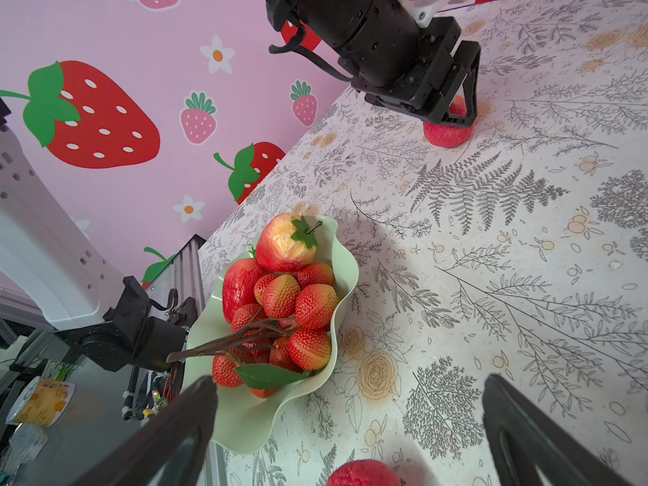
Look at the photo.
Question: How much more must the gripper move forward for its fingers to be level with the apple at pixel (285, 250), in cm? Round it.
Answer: Still 18 centimetres.

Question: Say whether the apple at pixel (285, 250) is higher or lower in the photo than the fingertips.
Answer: The apple at pixel (285, 250) is higher in the photo.

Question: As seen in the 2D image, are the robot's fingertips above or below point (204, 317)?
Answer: In the 2D image, the robot's fingertips are below point (204, 317).

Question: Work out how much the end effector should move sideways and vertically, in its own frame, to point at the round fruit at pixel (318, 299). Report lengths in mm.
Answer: The sideways and vertical offset from the gripper's axis to the round fruit at pixel (318, 299) is 26 millimetres left and 66 millimetres down.

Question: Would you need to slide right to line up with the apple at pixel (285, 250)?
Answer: No.

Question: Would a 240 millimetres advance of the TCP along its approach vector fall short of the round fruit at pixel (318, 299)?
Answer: No.

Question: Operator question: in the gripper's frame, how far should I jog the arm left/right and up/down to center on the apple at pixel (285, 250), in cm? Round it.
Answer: Aligning the claw with the apple at pixel (285, 250) in gripper coordinates takes 6 centimetres left and 5 centimetres down.

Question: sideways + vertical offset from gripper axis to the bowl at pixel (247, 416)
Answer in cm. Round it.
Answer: Aligning the claw with the bowl at pixel (247, 416) in the gripper's own frame takes 9 centimetres left and 16 centimetres down.

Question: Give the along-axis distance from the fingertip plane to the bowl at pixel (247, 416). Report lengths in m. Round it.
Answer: Close to 0.09 metres.

